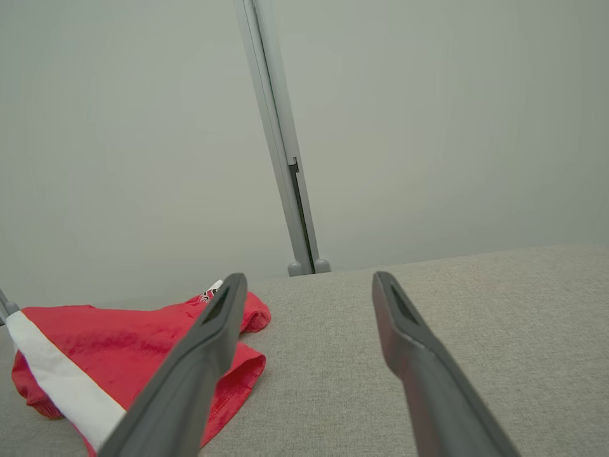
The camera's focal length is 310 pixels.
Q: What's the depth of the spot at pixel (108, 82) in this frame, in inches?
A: Around 26.9 in.
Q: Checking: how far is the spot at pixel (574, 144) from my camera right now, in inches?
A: Around 25.3 in.
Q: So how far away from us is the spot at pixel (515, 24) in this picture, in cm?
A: Around 57.5 cm.
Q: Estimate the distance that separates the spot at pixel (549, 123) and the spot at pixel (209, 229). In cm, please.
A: Around 79.4 cm.
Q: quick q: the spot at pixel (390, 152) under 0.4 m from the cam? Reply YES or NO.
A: NO.
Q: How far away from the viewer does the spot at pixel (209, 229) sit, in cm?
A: Around 80.2 cm.
